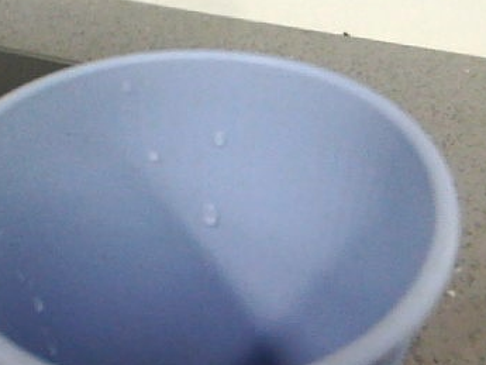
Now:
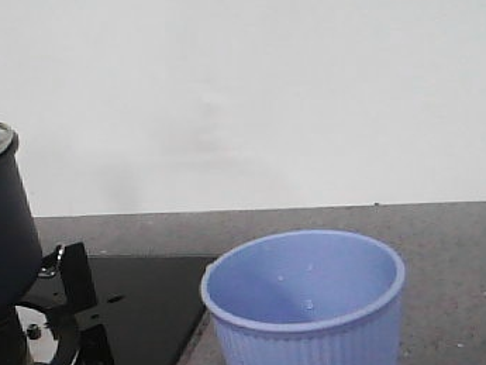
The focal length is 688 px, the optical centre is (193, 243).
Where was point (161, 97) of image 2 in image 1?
out of view
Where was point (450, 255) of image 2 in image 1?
[445, 134]
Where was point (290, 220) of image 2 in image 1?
[221, 34]
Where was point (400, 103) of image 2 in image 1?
out of view
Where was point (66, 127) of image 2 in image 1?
out of view
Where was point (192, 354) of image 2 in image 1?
hidden
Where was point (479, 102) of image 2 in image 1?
out of view
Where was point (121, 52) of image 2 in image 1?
out of view
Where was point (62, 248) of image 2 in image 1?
out of view
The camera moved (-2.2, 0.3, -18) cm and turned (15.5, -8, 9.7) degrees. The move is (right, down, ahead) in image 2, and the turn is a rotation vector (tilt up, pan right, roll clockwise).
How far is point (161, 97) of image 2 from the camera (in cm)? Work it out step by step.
Match in image 1: out of view, so can't triangulate
Depth by eye ≈ 61.1 cm
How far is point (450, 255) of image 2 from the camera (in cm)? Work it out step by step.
Match in image 1: (445, 134)
Lens distortion: small
Corrected for the turn = (445, 134) rotated by (-15.5, 8, -9.7) degrees = (548, 268)
Disparity in x = 548 - 450 = 98 px
Pixels from centre = 548 - 193 = 355 px
Depth = (focal length * move right - pixels from centre * move ahead) / disparity = (688 * (-2.2) - 355 * (-18)) / 98 = (-1513.6 - (-6390)) / 98 = 4876.4 / 98 = 49.8 cm
